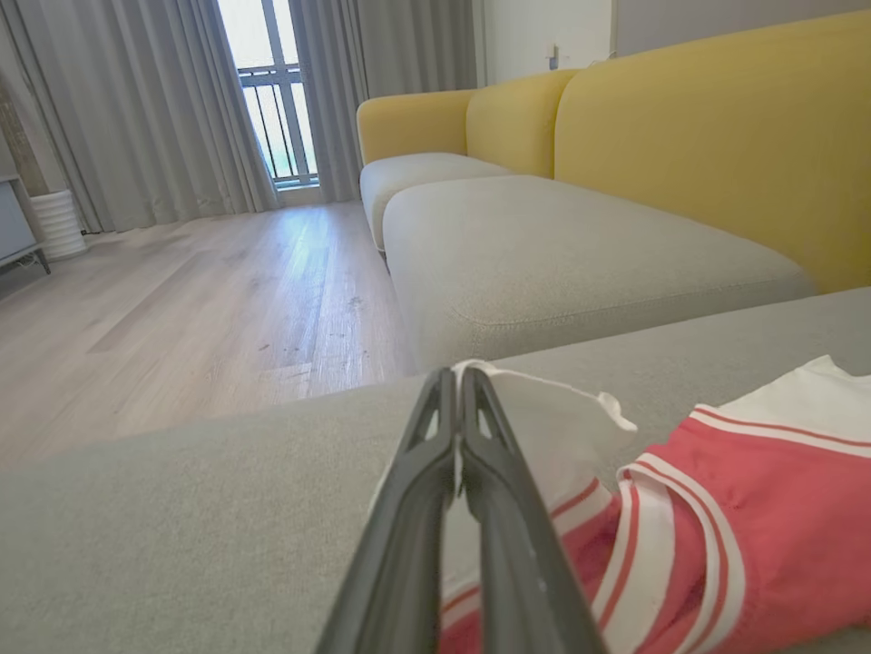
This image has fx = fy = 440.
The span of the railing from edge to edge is 0.39 m.
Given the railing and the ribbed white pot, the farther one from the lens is the railing.
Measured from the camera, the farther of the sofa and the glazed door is the glazed door.
